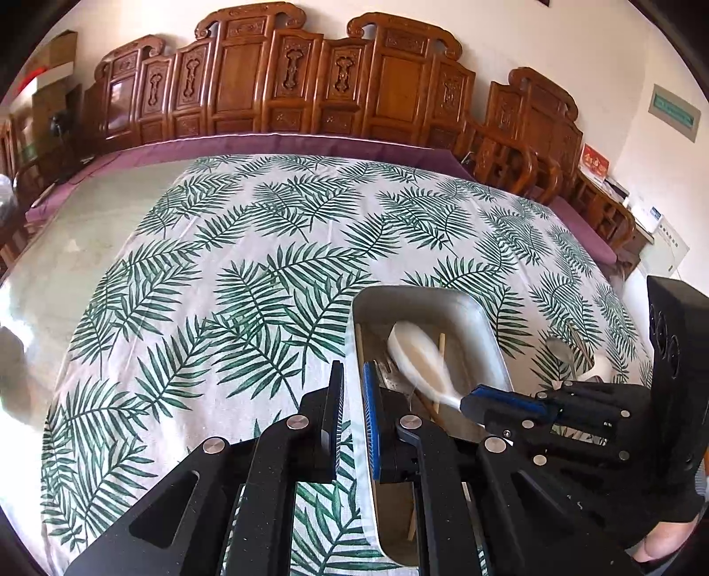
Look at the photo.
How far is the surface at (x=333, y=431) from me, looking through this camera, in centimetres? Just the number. 7.7
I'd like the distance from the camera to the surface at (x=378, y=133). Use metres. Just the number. 1.021
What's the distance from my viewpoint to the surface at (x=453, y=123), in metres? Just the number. 0.995
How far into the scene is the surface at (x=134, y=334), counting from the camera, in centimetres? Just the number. 20.7
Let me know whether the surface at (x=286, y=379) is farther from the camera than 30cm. nope
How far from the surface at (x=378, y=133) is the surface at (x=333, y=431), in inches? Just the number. 48.2
